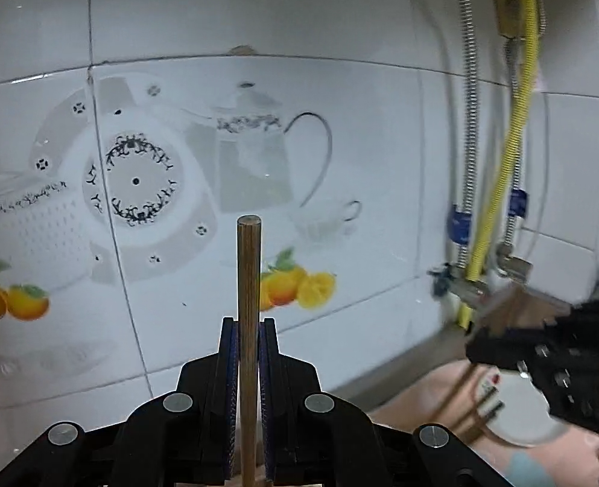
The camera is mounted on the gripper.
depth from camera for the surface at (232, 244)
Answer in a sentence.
The surface at (232, 244) has a depth from the camera of 29.9 centimetres.

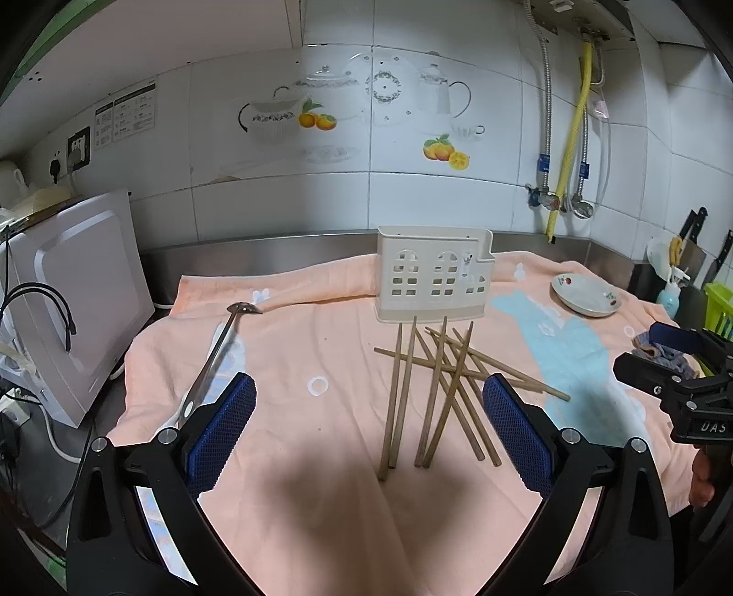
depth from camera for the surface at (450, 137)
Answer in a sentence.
The surface at (450, 137) has a depth from the camera of 45.9 centimetres.

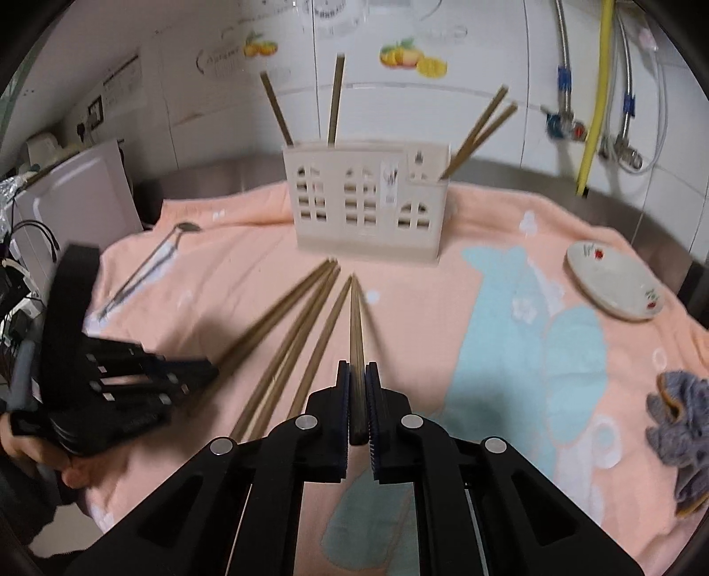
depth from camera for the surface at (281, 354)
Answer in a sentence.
The surface at (281, 354) has a depth from the camera of 22.9 centimetres.

